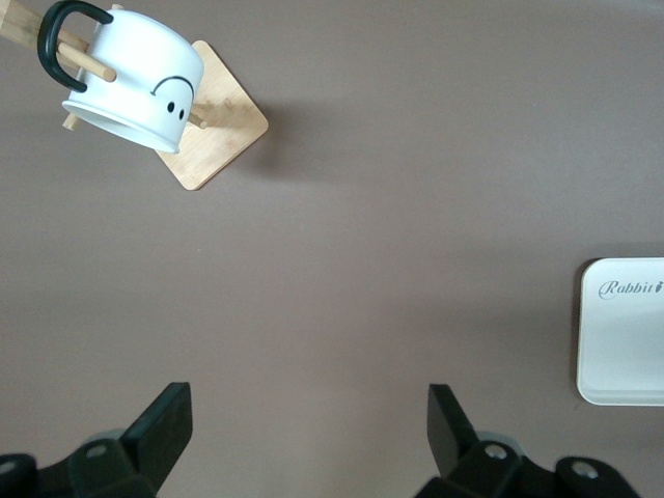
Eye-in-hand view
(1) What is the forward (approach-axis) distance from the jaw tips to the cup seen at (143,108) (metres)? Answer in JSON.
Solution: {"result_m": 0.166}
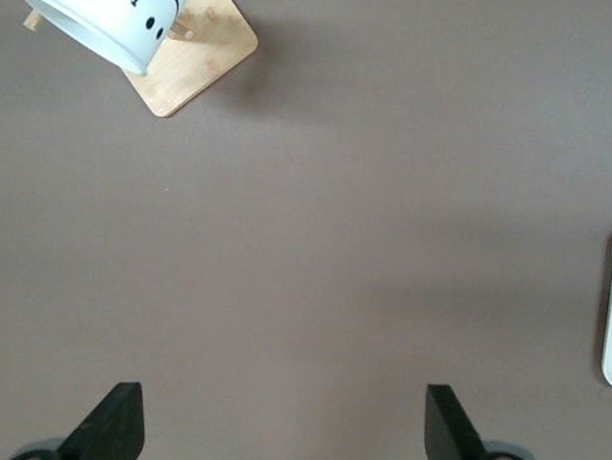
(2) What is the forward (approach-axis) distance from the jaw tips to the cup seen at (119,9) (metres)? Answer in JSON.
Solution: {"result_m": 0.165}
